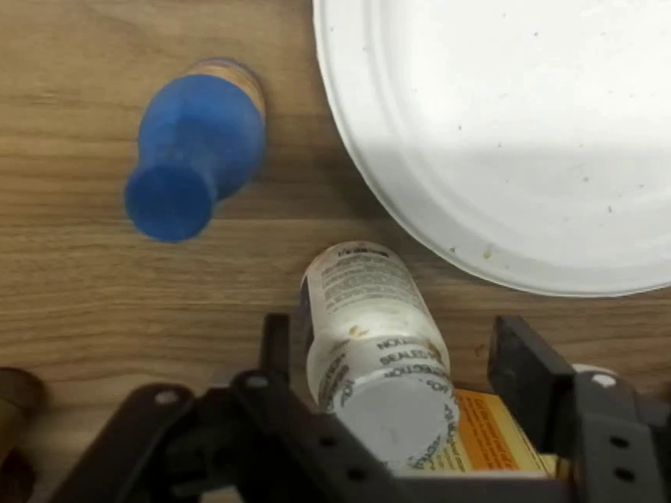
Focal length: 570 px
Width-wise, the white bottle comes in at 0.043 m.
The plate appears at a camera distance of 0.212 m.
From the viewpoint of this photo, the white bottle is 0.173 m away.
